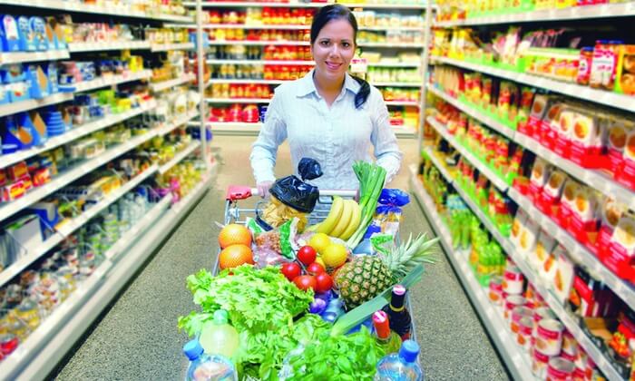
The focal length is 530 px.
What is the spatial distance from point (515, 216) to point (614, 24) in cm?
117

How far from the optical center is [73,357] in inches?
109

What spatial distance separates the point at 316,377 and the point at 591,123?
180 centimetres

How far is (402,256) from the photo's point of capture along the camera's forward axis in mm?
1578

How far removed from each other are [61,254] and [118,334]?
0.70m

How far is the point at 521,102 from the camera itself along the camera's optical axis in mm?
3137

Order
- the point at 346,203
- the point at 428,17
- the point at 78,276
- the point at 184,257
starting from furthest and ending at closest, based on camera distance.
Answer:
1. the point at 428,17
2. the point at 184,257
3. the point at 78,276
4. the point at 346,203

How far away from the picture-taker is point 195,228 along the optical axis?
472 centimetres

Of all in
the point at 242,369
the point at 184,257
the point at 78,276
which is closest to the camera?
the point at 242,369

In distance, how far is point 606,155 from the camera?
225 centimetres

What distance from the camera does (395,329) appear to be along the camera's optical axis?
137cm

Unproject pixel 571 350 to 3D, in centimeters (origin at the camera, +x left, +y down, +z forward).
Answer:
(-118, 74, 246)

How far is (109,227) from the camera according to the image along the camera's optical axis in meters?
3.84

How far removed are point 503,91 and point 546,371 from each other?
172 centimetres

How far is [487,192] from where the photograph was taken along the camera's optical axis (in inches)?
145

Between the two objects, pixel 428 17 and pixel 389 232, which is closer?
pixel 389 232

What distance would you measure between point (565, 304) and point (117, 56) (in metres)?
3.61

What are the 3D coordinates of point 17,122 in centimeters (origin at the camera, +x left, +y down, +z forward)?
(153, -34, 270)

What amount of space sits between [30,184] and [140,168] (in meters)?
1.57

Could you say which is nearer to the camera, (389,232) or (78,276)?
(389,232)

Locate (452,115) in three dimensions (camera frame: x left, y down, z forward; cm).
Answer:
(-121, -67, 477)

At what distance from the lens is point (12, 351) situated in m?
2.50

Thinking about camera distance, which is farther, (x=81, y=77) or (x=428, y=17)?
(x=428, y=17)
